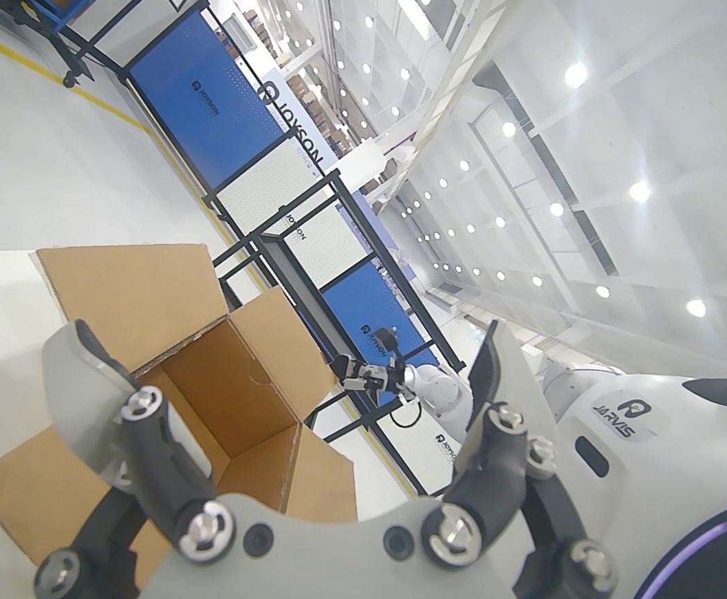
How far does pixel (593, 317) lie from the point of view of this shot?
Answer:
6.16 meters
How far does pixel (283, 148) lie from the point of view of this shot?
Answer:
3.03 meters
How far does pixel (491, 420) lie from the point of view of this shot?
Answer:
0.09 meters
